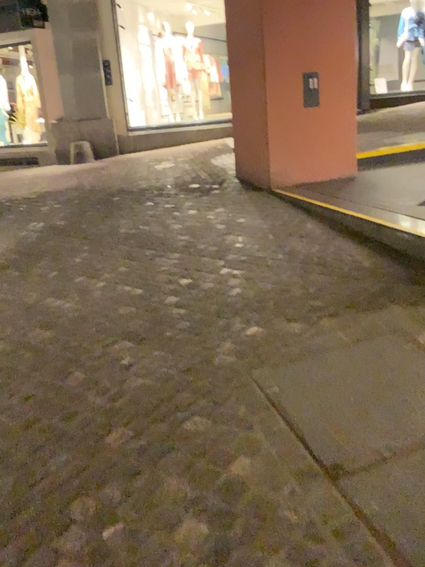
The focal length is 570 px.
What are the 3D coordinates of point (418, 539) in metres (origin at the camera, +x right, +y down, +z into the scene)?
(0.56, 0.69, 1.56)

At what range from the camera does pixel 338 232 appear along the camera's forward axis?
400 cm

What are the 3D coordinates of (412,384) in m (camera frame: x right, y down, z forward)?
(0.78, 0.39, 2.21)

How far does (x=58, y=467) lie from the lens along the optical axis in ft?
6.84

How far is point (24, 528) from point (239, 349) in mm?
1199

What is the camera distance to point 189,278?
3588 mm

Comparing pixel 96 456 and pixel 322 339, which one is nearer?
pixel 96 456

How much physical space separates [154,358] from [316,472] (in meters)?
1.10

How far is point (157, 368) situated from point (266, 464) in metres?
0.85

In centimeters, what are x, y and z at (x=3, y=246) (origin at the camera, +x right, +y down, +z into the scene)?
(-180, -32, 489)

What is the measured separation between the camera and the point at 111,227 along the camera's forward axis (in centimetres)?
495

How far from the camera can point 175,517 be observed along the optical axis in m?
1.77

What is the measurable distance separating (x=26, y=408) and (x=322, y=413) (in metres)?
1.26

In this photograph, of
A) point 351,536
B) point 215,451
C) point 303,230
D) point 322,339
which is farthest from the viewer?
point 303,230

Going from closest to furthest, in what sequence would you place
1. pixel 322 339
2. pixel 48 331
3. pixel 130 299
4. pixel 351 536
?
pixel 351 536 → pixel 322 339 → pixel 48 331 → pixel 130 299

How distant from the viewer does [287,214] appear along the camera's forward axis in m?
4.62

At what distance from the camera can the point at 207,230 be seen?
14.6 ft

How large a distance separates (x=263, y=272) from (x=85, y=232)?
206 cm

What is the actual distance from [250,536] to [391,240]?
2416 mm

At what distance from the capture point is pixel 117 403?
241cm

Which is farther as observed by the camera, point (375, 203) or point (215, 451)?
point (375, 203)

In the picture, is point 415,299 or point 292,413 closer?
point 292,413

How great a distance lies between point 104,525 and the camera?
1.78m
